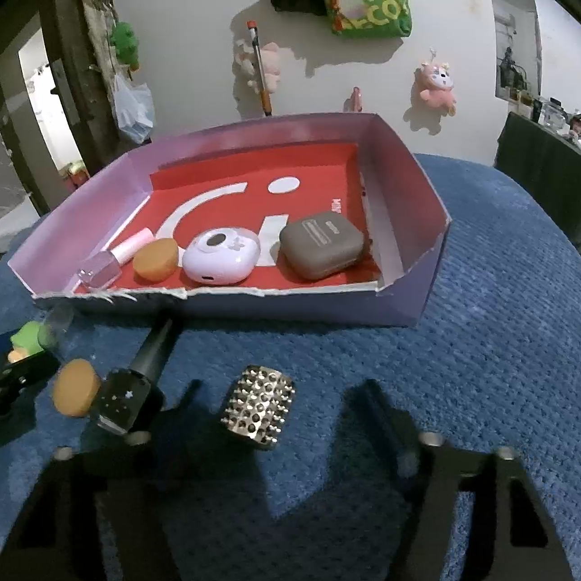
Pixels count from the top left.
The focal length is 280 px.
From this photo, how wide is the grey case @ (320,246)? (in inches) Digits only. 2.0
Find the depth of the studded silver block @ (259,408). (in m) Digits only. 0.103
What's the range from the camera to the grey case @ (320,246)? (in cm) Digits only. 16.0
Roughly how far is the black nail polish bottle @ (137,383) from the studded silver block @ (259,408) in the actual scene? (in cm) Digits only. 6.5
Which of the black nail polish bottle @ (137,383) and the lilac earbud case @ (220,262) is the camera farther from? lilac earbud case
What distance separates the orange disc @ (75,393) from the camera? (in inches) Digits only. 4.9
